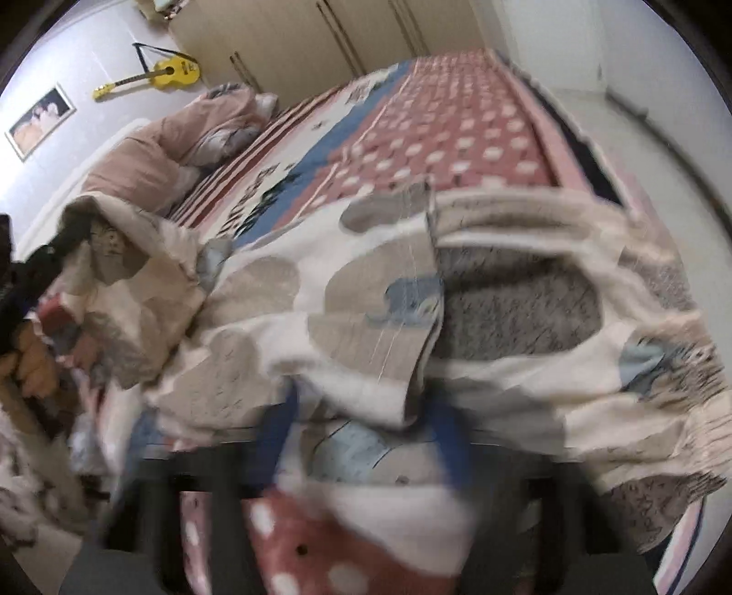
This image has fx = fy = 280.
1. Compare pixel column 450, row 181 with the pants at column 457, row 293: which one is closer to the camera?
pants at column 457, row 293
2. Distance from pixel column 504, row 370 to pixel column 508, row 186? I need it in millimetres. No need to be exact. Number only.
152
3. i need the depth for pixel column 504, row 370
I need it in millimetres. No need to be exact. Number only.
101
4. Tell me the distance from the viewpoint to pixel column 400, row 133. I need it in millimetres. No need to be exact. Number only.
325
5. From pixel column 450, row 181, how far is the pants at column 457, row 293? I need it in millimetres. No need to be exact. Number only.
123
